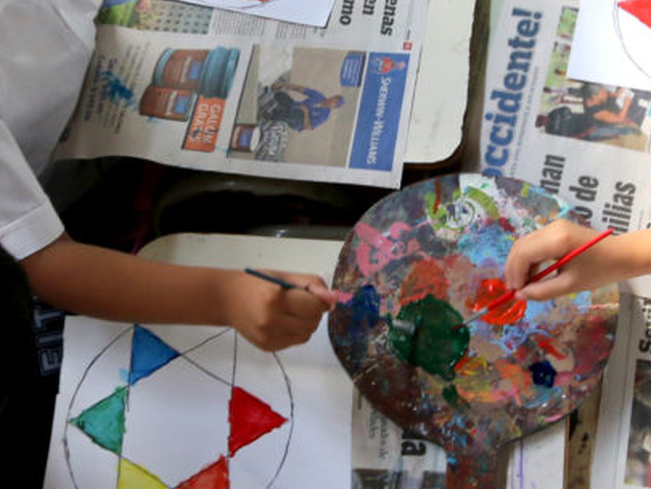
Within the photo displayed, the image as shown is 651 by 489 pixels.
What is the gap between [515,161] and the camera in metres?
1.03

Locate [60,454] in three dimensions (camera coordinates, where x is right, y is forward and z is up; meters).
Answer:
(-0.22, 0.98, -0.18)

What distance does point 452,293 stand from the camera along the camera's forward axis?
0.96m

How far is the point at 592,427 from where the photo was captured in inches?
36.3

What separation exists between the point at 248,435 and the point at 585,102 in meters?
0.46

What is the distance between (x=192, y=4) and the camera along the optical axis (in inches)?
45.4

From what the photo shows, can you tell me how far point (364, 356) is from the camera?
954 millimetres

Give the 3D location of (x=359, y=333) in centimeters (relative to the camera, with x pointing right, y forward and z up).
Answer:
(3, 96, -8)

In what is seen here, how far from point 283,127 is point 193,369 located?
0.25 metres

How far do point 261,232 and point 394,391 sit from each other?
0.86 feet

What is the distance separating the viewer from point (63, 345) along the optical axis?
1.09 metres

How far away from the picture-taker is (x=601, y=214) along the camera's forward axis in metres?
0.99

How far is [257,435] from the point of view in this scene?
0.96m

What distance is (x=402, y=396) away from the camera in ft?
3.07

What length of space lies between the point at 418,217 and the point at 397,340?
12 cm

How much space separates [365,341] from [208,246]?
0.19 m

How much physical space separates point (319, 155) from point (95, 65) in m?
0.27

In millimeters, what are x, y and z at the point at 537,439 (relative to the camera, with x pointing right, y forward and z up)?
(187, 906, -173)
